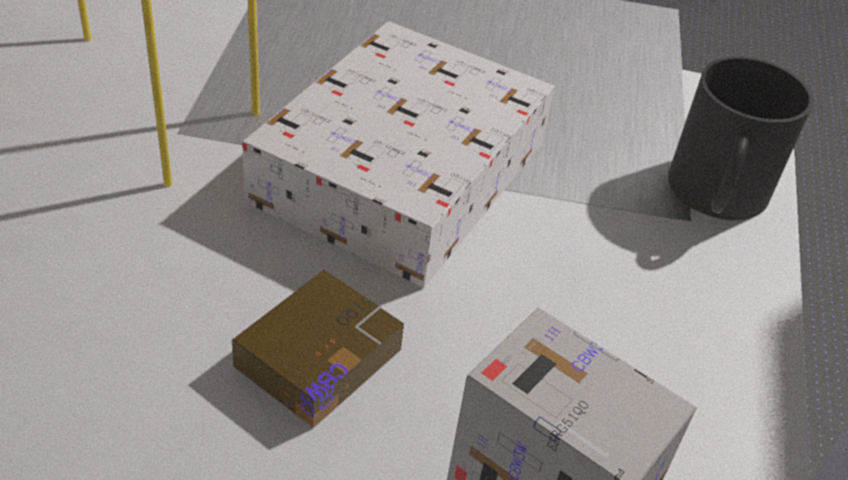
Query: What depth would a depth sensor at the camera report for the box at (317, 346) in cm? Roughly is fine. Digits only.
Result: 64
Query: Report the depth value at the mug at (738, 137). In cm, please. Roughly is fine. Digits only.
Result: 75
Query: Length of the straight line joining pixel (461, 222) and the box at (317, 346) in cm? Roughly is fine. Digits only.
Result: 16
Query: What's farther from the viewpoint: pixel (505, 383) or pixel (745, 198)?
Result: pixel (745, 198)
